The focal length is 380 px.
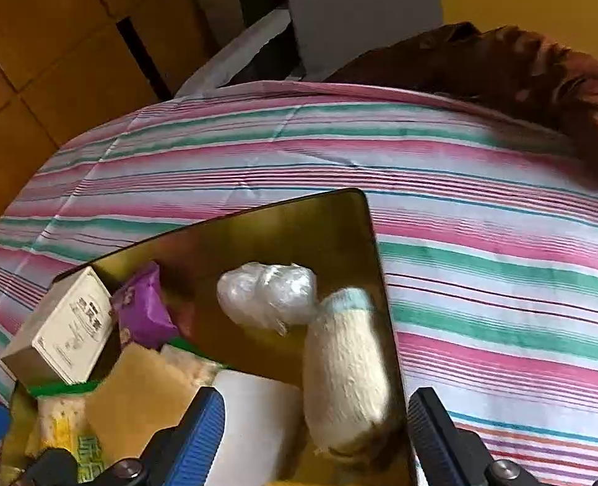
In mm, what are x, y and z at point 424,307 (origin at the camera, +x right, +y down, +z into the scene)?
(74, 37, 214)

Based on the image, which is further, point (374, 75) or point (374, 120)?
point (374, 75)

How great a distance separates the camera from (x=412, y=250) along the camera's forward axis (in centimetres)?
24.3

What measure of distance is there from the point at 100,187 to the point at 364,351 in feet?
1.512

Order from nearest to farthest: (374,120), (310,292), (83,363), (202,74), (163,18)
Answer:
(310,292) → (83,363) → (374,120) → (202,74) → (163,18)

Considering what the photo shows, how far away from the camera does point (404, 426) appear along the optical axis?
0.140 meters

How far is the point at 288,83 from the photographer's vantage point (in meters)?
0.459

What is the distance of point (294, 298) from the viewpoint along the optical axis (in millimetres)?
203

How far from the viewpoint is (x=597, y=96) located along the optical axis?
0.217 m

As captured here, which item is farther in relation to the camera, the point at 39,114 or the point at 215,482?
the point at 39,114

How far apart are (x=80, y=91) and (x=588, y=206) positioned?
109.9cm

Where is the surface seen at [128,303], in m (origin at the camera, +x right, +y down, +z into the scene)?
(-0.125, 0.041, 0.257)

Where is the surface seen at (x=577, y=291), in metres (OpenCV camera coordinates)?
(0.169, 0.024, 0.185)

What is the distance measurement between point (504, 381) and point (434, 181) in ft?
0.529

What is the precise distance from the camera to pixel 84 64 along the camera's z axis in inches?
33.42

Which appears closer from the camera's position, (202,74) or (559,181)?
(559,181)

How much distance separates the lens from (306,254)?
0.261 meters

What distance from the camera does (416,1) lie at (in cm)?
68.0

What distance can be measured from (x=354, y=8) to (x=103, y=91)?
702 millimetres

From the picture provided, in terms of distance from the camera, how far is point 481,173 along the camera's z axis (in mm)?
270

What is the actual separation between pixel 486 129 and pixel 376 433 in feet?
0.916

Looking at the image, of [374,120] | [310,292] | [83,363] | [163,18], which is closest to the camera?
[310,292]

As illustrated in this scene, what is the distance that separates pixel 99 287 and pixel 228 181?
0.158 m
